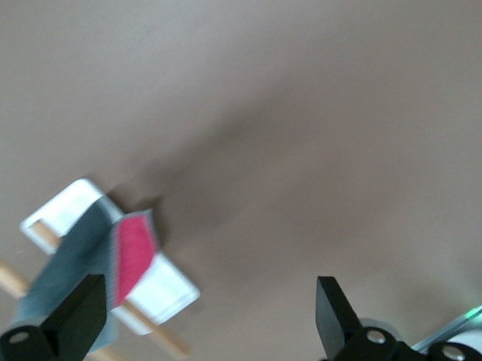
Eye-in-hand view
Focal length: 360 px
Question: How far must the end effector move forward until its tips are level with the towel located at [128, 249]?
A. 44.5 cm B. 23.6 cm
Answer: B

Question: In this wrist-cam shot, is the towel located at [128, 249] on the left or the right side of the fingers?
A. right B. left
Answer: B

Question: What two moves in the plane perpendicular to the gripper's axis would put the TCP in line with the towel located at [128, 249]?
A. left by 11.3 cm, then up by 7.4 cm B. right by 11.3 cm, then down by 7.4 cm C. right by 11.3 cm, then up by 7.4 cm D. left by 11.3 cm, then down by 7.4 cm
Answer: D

